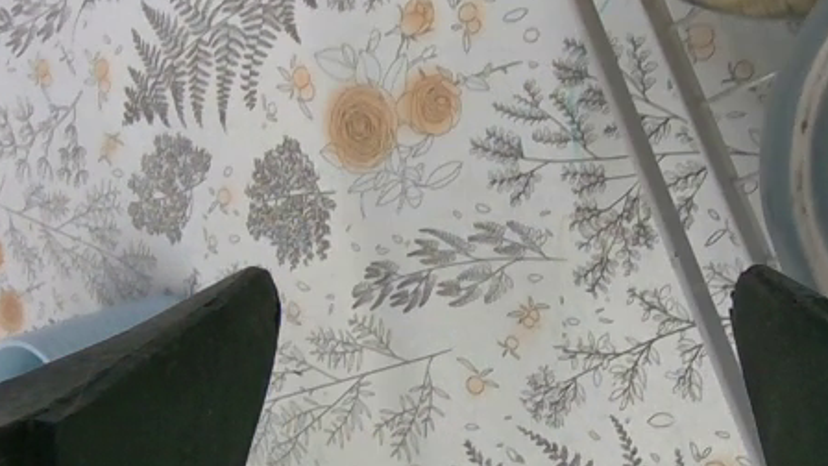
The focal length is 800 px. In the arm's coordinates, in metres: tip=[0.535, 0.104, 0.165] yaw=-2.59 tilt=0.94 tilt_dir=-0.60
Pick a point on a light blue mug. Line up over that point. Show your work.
Light blue mug: at (19, 348)
Going straight down, the gripper lands at: (727, 219)
Error right in the image: about -0.305 m
Error up in the image: about -0.065 m
Image right, in the arm's axes = (cos(yaw), sin(yaw)) = (cos(-2.59), sin(-2.59)) = (-0.852, -0.524)
Image up, in the arm's axes = (-sin(yaw), cos(yaw)) = (0.524, -0.852)
Move = error right * image right + error up * image up = -0.305 * (-0.852, -0.524) + (-0.065) * (0.524, -0.852) = (0.226, 0.215) m
New position = tip + move = (0.535, 0.104) + (0.226, 0.215) = (0.761, 0.319) m
Length of the move = sqrt(0.226^2 + 0.215^2) = 0.312 m
Lined up before the move (within 0.02 m)? 0.312 >= 0.02, so no
